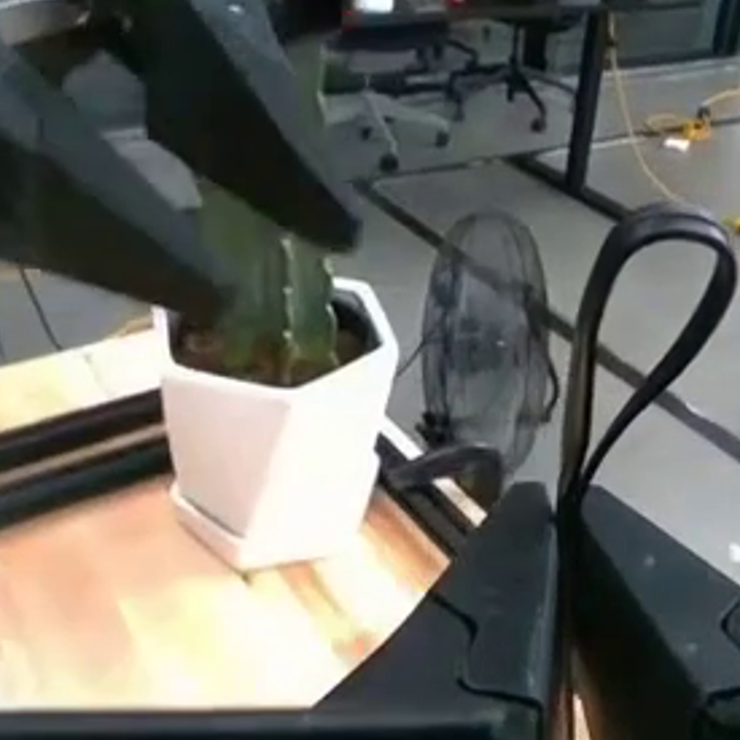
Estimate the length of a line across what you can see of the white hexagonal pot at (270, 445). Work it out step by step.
Actual size ≈ 12.3 cm
Opposite edges: (167, 436), (384, 415)
Size in pixels = √((384 - 167)² + (436 - 415)²) = 218 px
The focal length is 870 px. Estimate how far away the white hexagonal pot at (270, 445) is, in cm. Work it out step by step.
Depth = focal length × actual size / size in pixels = 870 × 12.3 / 218 = 49.1 cm
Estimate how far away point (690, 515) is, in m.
1.902
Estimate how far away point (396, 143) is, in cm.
363.0
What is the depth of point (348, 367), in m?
0.476
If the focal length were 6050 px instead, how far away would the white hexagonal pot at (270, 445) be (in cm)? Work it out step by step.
Depth = focal length × actual size / size in pixels = 6050 × 12.3 / 218 = 341.4 cm
